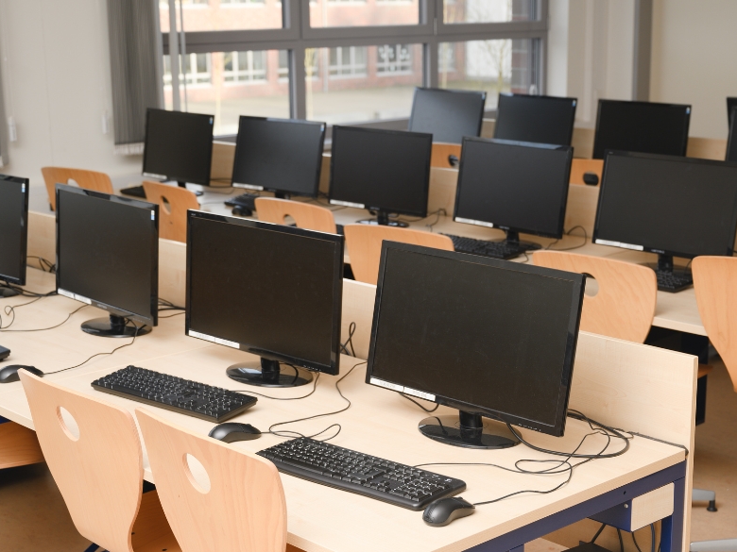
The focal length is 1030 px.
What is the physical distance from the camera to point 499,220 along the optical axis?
412 centimetres

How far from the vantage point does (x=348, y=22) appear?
7302 mm

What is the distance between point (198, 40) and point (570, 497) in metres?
5.19

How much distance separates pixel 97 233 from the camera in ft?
10.0

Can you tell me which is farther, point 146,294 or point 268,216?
point 268,216

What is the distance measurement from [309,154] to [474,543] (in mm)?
3453

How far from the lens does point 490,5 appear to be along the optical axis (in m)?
8.17

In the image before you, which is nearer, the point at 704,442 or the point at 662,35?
the point at 704,442

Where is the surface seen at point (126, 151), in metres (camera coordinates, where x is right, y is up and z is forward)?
(-1.42, 0.73, 6.09)

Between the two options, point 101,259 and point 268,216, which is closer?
point 101,259

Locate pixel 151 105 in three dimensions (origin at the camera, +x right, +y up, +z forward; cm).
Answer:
(-128, 101, 614)

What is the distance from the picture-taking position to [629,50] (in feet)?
27.9

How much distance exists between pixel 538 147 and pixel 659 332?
0.91 metres

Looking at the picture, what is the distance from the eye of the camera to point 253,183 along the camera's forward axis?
5.22 meters

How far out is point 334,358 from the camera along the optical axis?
7.97 ft

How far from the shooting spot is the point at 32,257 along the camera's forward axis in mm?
4094

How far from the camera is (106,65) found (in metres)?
5.97

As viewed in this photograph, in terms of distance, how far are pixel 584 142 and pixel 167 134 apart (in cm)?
257

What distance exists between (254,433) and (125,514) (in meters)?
0.32

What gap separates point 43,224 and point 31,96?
198cm

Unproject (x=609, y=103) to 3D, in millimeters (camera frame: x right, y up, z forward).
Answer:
(1304, 935, 5521)

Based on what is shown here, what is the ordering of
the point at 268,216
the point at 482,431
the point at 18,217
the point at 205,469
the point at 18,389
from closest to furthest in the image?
the point at 205,469 → the point at 482,431 → the point at 18,389 → the point at 18,217 → the point at 268,216

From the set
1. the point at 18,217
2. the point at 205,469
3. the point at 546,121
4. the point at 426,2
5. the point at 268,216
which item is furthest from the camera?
the point at 426,2
